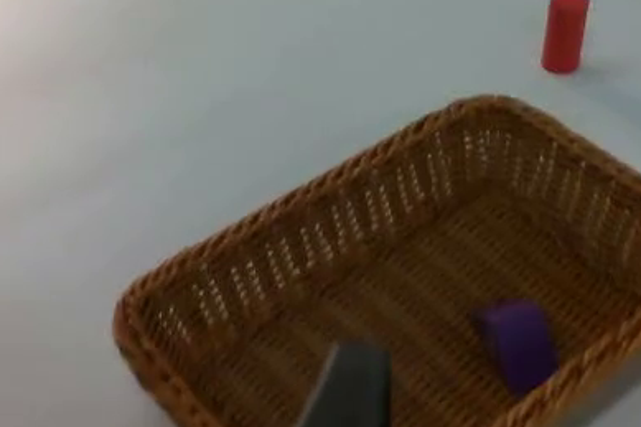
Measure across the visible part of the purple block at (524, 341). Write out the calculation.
Actual span ≈ 3.3 cm
Edge pixels: (491, 357), (548, 331)
Span in the image = sqrt((548 - 491)^2 + (357 - 331)^2) = 63 px
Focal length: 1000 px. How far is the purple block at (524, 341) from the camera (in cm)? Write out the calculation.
Distance from the camera = focal length * actual span / span in the image = 1000 * 3.3 / 63 = 52.4 cm
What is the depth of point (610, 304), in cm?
58.2
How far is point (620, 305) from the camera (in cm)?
58.1
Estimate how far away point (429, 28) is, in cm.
82.7
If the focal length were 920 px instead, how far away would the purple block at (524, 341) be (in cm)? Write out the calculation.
Distance from the camera = focal length * actual span / span in the image = 920 * 3.3 / 63 = 48.2 cm
